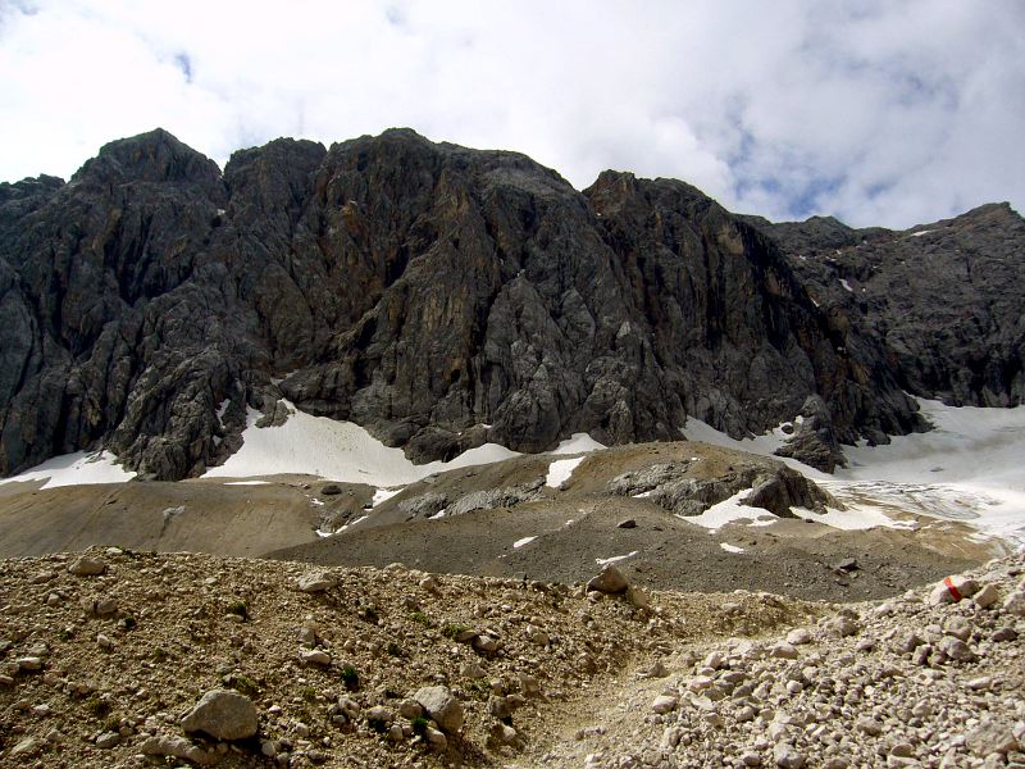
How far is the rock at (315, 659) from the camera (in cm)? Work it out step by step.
Edges: (300, 654), (331, 659)
Real span ≈ 27.2 cm
Apparent span = sqrt((331 - 300)^2 + (659 - 654)^2) = 31 px
Focal length ≈ 1040 px
Depth = focal length * real span / apparent span = 1040 * 27.2 / 31 = 912.5 cm
